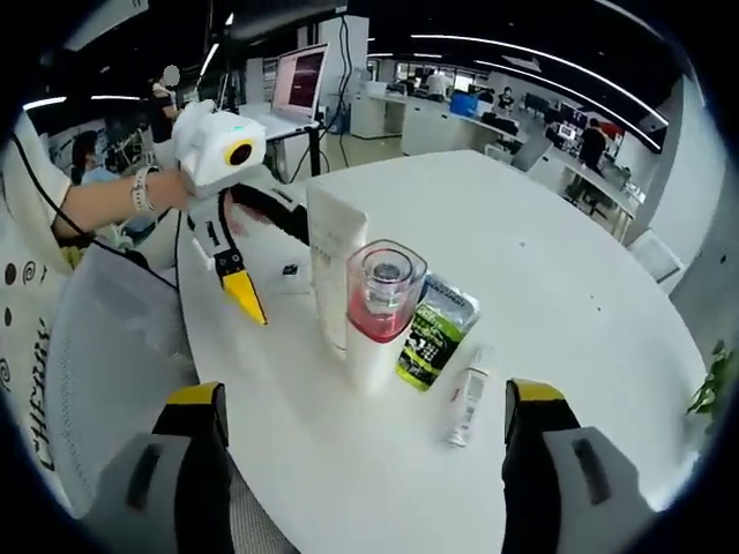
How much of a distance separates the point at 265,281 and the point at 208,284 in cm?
10.0

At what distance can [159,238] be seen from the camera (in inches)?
25.92

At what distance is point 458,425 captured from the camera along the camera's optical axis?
186 mm

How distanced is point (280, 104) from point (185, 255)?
23.89 inches

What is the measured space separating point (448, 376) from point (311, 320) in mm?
179

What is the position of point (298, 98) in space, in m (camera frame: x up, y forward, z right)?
(0.517, 0.546, -0.194)

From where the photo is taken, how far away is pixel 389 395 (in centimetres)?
23.6

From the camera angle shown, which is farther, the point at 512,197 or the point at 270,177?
the point at 512,197

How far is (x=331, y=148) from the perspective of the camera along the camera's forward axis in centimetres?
295.8

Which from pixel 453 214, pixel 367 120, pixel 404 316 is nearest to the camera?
pixel 404 316

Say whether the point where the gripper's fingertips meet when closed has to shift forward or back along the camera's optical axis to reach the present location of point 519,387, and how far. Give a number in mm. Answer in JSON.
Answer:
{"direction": "back", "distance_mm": 40}

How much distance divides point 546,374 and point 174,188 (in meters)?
0.500

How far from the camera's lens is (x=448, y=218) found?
1.589 ft

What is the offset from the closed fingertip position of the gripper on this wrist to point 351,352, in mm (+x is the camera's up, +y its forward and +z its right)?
(-5, 62, -23)

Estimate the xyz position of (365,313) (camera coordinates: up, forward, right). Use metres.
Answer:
(-0.022, 0.151, 0.000)

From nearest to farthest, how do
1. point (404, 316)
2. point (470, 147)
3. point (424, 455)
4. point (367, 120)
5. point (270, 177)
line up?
point (404, 316) < point (424, 455) < point (270, 177) < point (470, 147) < point (367, 120)

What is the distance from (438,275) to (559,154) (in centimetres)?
258.7

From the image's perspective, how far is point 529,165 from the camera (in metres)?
1.411

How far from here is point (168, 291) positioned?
0.291m

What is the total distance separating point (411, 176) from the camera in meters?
0.634

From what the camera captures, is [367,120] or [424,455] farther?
[367,120]

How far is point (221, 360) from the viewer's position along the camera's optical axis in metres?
0.246

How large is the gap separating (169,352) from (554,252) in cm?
74.2

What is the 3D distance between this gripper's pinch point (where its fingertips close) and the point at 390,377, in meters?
0.135

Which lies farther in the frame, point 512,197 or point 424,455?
point 512,197

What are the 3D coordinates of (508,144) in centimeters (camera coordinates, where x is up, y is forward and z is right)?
(167.1, 235.3, 179.3)

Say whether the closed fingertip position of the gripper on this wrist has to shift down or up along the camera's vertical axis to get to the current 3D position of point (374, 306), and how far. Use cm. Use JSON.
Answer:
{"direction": "up", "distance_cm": 3.8}
